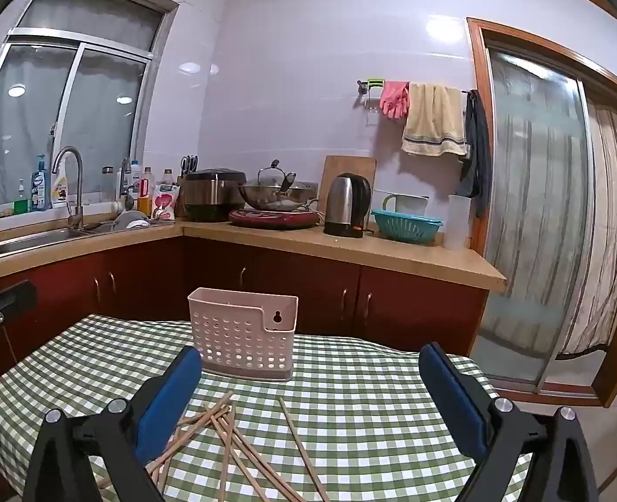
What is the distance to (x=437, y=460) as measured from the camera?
253mm

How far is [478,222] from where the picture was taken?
99.9 centimetres

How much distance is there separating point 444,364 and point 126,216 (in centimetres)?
116.7

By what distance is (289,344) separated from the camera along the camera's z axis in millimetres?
425

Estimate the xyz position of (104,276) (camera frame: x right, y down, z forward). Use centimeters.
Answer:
(-65.4, 6.7, 68.0)

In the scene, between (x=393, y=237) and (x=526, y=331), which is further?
(x=526, y=331)

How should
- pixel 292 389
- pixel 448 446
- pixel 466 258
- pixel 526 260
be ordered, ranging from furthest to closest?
pixel 526 260 > pixel 466 258 > pixel 292 389 > pixel 448 446

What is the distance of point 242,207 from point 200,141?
2.602 feet

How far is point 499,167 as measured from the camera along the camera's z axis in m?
1.135

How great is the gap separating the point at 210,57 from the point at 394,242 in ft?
5.919

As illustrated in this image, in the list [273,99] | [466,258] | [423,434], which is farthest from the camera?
[273,99]

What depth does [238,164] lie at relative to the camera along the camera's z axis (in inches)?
59.42

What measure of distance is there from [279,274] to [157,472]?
0.672 metres

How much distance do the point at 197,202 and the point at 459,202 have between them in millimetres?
1049

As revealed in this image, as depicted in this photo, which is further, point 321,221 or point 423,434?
point 321,221

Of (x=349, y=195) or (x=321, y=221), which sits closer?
(x=349, y=195)

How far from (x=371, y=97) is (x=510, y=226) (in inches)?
38.67

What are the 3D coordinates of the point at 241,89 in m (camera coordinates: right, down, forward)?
(-0.418, -1.021, 1.439)

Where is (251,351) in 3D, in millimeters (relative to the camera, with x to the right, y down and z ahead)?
(-96, 166, 421)

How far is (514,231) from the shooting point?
1.134m

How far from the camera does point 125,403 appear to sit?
61 mm

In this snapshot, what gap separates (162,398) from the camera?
7.2 cm

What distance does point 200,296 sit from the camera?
1.495 feet
